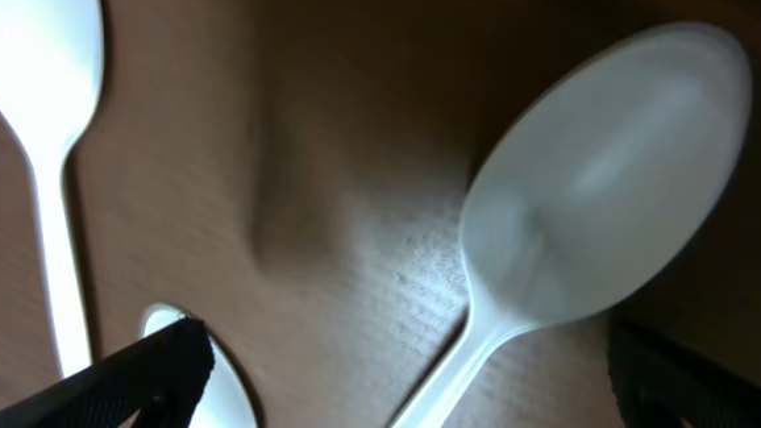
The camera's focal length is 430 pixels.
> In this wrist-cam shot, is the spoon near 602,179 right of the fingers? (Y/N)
Y
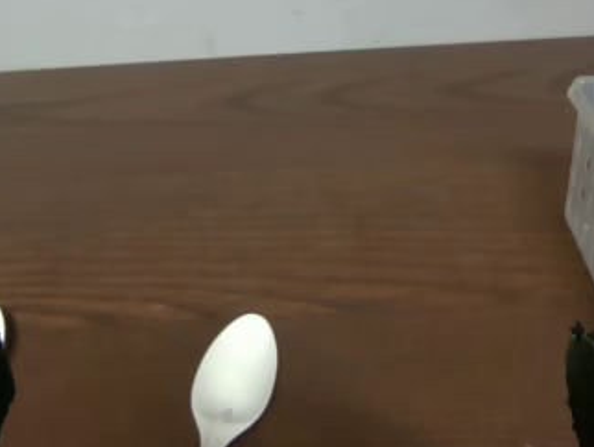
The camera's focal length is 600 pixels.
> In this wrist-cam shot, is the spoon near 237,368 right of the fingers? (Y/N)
N
